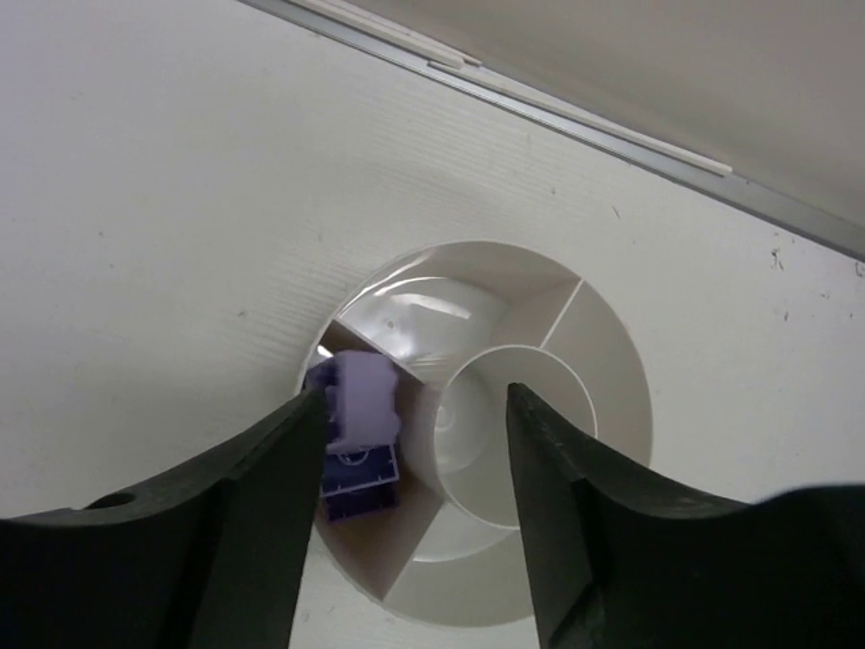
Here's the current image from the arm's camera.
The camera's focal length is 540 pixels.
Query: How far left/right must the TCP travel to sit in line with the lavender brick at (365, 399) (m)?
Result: I'd say 0.02 meters to the left.
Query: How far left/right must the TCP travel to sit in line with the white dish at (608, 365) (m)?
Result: I'd say 0.08 meters to the right.
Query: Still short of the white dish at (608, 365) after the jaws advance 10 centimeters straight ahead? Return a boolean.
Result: false
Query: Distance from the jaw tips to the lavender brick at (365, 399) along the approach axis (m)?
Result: Close to 0.02 meters.
